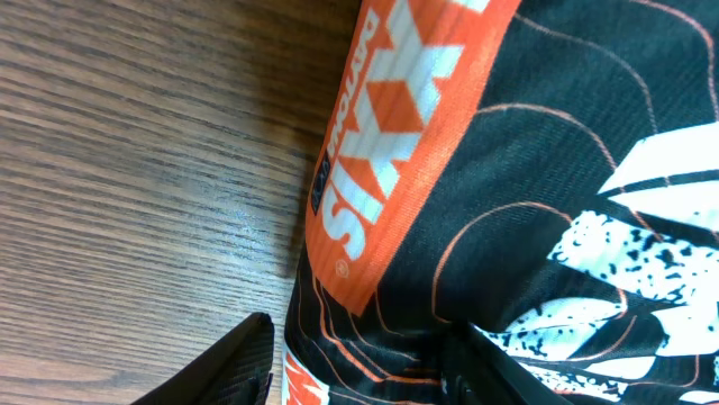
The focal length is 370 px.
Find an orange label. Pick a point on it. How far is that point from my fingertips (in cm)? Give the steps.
Where the fingertips would meet: pixel (356, 332), depth ≈ 9.5 cm
Orange label: pixel (425, 43), depth ≈ 5.6 cm
Forward = object depth - fingertip depth = 5.6 - 9.5 = -3.9 cm
Right of the fingertips ≈ 1.1 cm
Down from the fingertips ≈ -5.8 cm
Distance = √(forward² + right² + down²) = √((-3.9)² + 1.1² + (-5.8)²) = 7.1 cm
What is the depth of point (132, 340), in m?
0.121
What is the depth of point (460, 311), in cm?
8.5
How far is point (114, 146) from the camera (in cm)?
8.5
